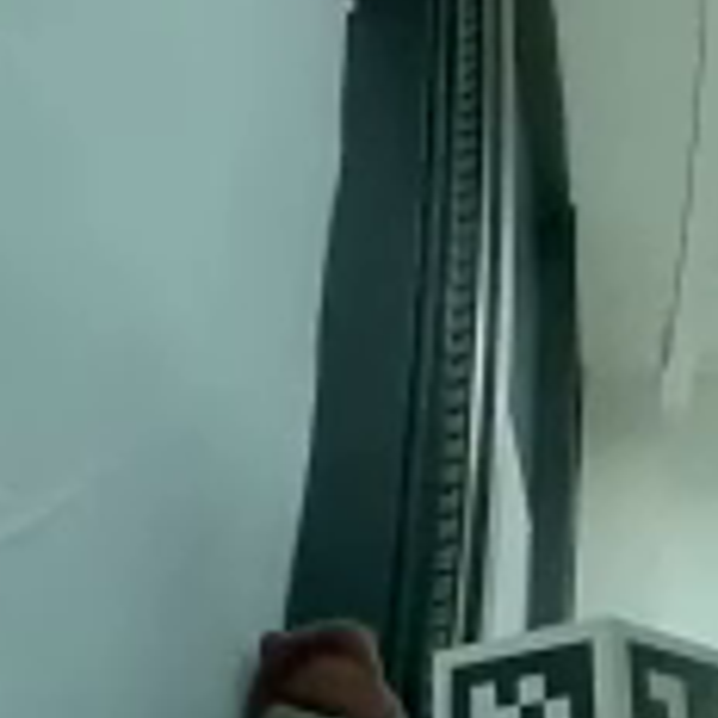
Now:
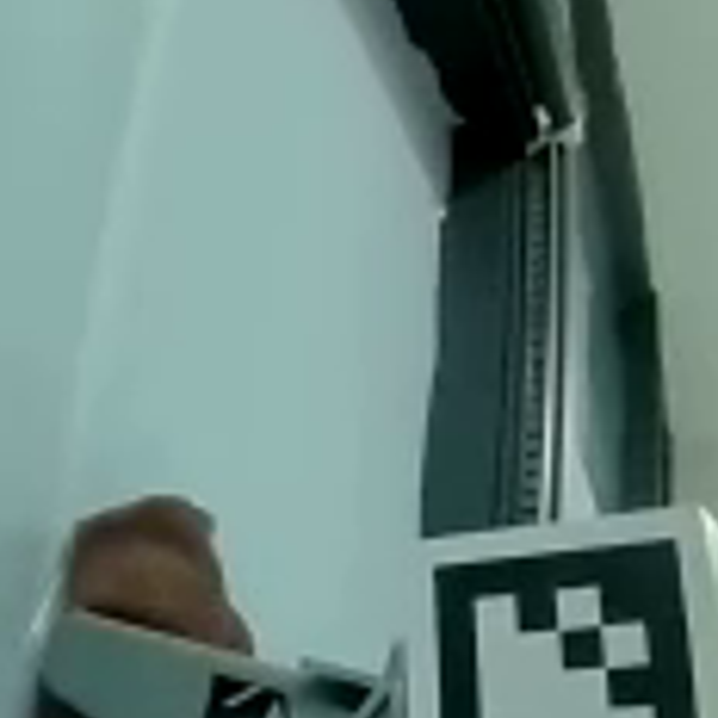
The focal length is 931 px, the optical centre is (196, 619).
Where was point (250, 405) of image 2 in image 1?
[45, 125]
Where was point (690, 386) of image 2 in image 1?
[604, 314]
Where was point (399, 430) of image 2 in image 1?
[289, 254]
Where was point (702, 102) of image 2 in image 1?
[631, 7]
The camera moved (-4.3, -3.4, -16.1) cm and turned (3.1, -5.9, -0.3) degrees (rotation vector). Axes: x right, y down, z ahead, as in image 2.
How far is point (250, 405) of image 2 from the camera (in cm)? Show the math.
Same point in image 1: (45, 125)
Lens distortion: too large to triangulate
Estimated depth ≈ 43.3 cm
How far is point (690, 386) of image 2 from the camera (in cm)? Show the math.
Same point in image 1: (604, 314)
Lens distortion: too large to triangulate
Estimated depth ≈ 294.3 cm
